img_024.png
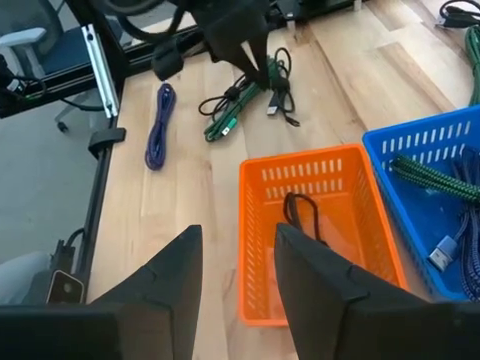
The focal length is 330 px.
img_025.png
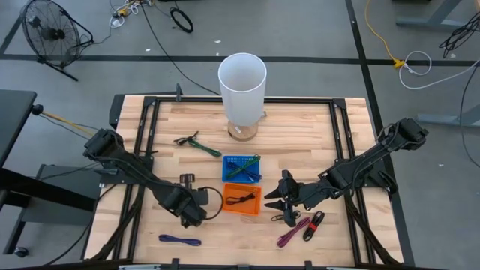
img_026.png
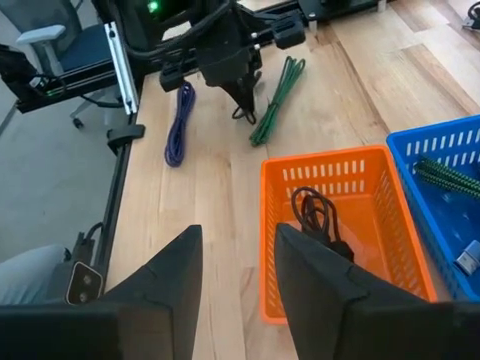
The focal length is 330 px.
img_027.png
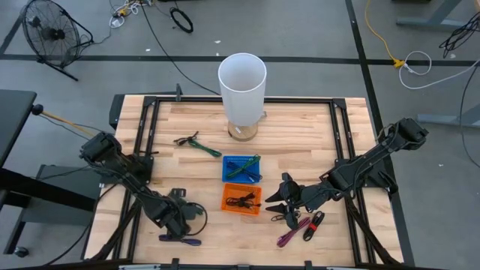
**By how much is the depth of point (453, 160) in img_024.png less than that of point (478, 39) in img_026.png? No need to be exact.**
123 millimeters

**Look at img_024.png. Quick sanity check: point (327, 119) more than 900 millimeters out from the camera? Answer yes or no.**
no

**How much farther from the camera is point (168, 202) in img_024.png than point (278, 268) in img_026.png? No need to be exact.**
282 millimeters

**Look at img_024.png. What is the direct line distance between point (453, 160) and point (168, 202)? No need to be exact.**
roughly 294 millimeters

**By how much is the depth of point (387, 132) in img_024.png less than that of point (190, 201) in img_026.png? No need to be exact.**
83 millimeters

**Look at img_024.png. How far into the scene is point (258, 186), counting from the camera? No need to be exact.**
roughly 330 millimeters

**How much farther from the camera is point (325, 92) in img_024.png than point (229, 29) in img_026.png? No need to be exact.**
108 millimeters

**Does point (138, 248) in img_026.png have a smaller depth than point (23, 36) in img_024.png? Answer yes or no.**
yes

